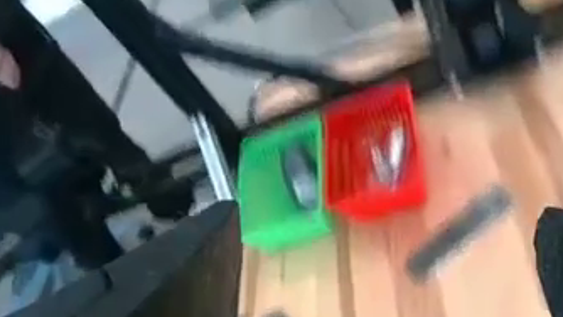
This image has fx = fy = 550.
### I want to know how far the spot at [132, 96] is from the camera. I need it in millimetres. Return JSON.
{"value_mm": 2863}

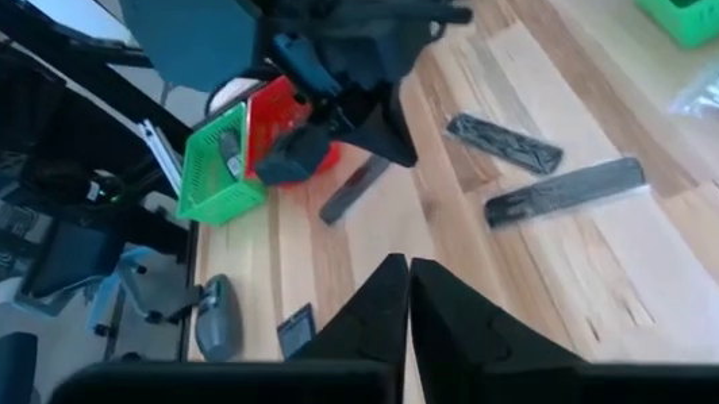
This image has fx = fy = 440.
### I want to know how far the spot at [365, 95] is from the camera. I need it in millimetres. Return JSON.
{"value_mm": 306}

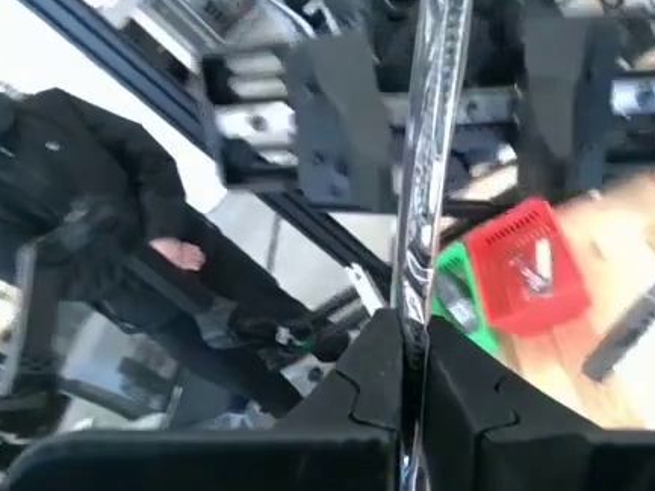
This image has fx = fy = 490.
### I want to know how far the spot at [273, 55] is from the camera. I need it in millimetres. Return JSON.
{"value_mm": 182}

